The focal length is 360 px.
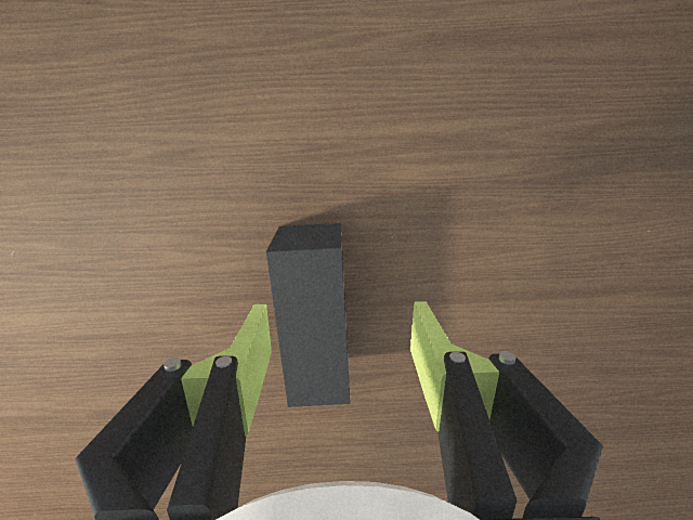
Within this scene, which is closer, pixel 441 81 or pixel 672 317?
pixel 441 81

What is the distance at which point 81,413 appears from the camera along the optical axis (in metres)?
0.283

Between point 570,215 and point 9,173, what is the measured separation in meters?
0.349

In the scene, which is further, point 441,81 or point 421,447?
point 421,447

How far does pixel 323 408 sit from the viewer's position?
0.944 feet

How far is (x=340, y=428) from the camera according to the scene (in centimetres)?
29.6

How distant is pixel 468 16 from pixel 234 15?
123 mm

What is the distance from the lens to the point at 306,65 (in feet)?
0.642

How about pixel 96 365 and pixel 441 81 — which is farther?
pixel 96 365

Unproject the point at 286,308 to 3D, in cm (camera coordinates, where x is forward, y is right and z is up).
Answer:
(19.9, -3.4, -2.7)

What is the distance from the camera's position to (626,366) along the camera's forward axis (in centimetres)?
27.9

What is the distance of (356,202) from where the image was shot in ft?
0.737

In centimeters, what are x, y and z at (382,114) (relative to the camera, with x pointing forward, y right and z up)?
(20.6, 2.1, 8.4)

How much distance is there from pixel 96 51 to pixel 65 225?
0.349 ft

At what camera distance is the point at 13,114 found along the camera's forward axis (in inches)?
7.92

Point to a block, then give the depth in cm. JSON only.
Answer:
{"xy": [310, 313], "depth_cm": 20.1}

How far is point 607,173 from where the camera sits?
0.222 meters

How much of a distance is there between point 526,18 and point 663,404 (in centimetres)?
31.7
